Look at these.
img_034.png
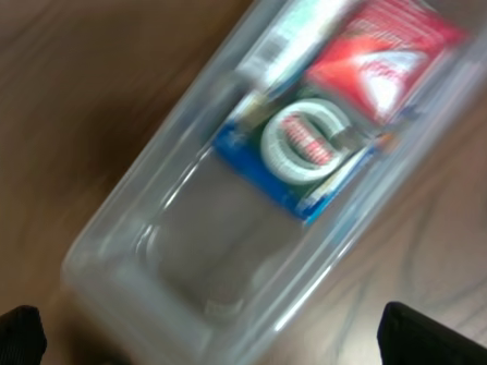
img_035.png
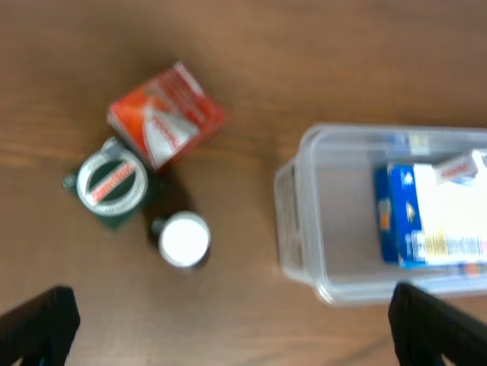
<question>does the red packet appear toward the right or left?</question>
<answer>Left.</answer>
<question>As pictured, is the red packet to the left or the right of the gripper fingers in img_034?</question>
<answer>Right.</answer>
